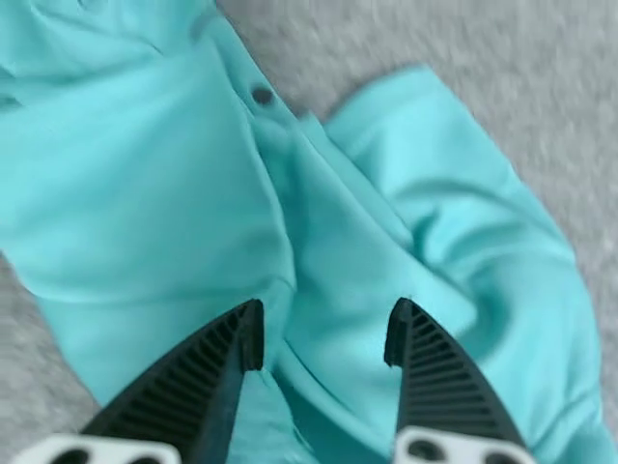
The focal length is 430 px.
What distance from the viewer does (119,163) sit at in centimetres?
14.7

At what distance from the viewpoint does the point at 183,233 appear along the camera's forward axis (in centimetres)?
14.3

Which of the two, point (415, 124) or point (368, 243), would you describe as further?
point (415, 124)

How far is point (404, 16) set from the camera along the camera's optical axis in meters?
0.194

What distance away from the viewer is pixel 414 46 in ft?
0.627

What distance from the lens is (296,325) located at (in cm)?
14.0

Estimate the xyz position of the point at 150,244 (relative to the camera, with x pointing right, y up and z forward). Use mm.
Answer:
(-54, -4, 142)

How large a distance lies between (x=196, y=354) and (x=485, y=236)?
114mm

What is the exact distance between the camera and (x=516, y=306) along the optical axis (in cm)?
15.1

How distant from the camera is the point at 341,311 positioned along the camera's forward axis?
0.137 m

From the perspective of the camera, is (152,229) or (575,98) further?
(575,98)

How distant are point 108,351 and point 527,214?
0.517ft

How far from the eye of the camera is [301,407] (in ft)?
0.434

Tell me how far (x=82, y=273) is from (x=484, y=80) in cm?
17.4

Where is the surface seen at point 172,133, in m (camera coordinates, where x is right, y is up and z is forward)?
(-0.049, 0.034, 0.150)

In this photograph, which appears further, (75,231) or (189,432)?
(75,231)

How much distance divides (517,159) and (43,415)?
8.27 inches
